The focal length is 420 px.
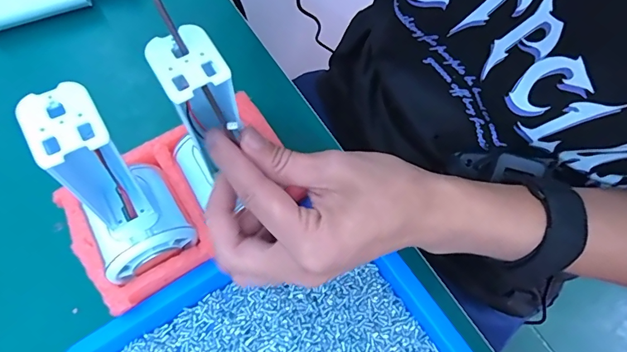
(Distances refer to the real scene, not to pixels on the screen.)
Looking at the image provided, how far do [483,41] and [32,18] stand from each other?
384 millimetres

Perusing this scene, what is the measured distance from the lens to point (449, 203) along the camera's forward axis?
0.216 m

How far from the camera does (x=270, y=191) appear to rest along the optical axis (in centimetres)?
19.2

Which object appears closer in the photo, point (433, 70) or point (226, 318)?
point (226, 318)

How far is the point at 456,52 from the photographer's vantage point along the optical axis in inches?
11.66

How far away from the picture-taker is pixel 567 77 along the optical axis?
0.234m

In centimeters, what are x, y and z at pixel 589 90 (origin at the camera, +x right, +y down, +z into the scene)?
(14.5, -4.5, 22.3)

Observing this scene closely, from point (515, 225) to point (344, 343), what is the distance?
0.124m

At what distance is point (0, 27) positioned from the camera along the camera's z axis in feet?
1.203

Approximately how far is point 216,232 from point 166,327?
0.360ft

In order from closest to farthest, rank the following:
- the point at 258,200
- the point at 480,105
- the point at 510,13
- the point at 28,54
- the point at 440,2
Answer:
the point at 258,200 → the point at 510,13 → the point at 440,2 → the point at 480,105 → the point at 28,54

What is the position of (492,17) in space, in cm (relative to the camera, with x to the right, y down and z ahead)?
(11.0, -9.7, 25.9)

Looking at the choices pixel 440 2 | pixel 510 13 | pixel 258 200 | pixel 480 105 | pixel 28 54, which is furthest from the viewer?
pixel 28 54

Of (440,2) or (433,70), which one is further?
(433,70)

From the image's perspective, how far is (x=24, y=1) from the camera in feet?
1.186

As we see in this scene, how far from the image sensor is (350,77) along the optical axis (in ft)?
1.407

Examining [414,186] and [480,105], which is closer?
[414,186]

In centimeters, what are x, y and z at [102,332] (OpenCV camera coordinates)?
(-12.9, 9.5, 25.3)

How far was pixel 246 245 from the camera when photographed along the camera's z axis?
7.96 inches

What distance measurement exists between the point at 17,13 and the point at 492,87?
0.400 metres

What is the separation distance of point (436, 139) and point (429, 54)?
2.52 inches

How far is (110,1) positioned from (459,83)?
0.332 metres

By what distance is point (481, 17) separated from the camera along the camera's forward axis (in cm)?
26.4
